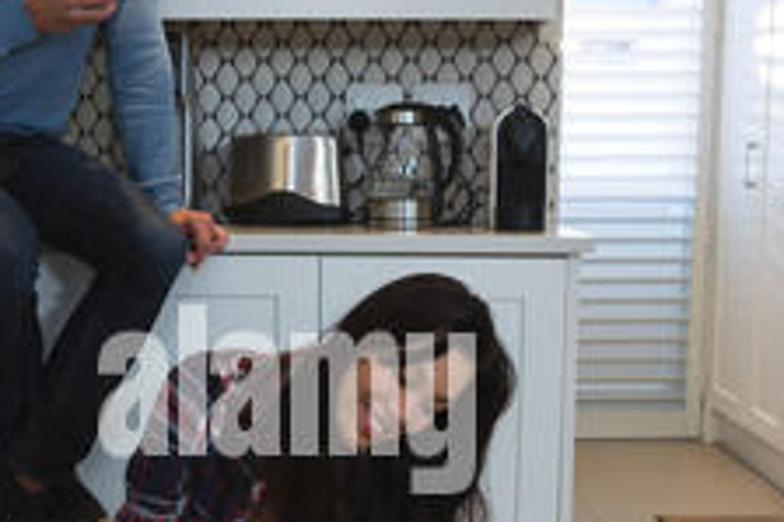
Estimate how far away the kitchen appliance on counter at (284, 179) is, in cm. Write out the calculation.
Edges: (226, 179), (342, 179)
Actual size ≈ 24.7 cm
Size in pixels = 342 - 226 = 116 px
Focal length ≈ 1470 px
Depth = focal length * actual size / size in pixels = 1470 * 24.7 / 116 = 313.0 cm
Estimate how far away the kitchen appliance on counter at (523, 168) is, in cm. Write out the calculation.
Edges: (520, 102), (518, 234)
Actual size ≈ 26.5 cm
Size in pixels = sqrt((520 - 518)^2 + (234 - 102)^2) = 132 px
Depth = focal length * actual size / size in pixels = 1470 * 26.5 / 132 = 295.1 cm
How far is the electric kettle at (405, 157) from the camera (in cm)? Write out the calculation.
Edges: (405, 99), (405, 231)
Actual size ≈ 27.9 cm
Size in pixels = 231 - 99 = 132 px
Depth = focal length * actual size / size in pixels = 1470 * 27.9 / 132 = 310.7 cm
